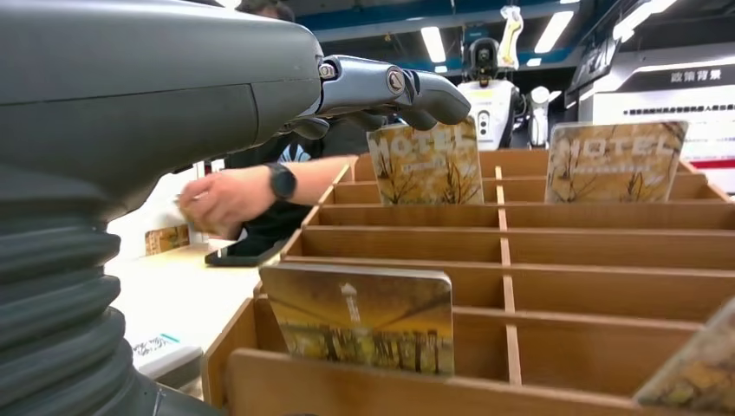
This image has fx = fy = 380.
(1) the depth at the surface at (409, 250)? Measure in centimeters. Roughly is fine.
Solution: 17
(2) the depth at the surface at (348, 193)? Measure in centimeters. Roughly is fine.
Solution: 22
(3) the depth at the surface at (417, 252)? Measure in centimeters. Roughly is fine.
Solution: 17
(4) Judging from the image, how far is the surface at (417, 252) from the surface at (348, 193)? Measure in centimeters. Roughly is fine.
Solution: 6
